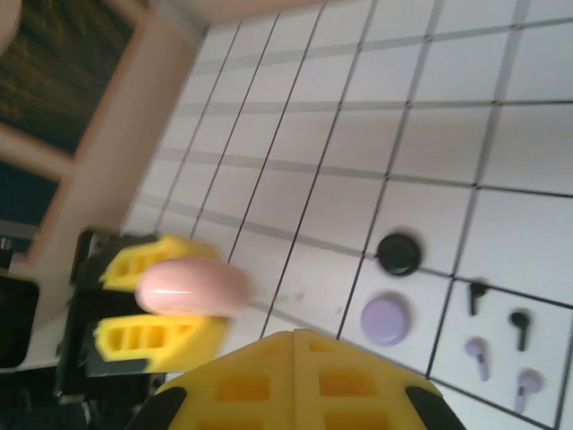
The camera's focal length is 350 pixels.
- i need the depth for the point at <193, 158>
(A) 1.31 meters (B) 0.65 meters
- (B)
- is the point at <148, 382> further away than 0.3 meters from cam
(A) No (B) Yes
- (A)
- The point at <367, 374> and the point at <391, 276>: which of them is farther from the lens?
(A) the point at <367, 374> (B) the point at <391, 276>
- (B)
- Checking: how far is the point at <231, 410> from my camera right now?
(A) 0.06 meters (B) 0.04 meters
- (A)
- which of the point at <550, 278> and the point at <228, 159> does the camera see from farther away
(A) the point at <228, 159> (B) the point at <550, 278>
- (A)
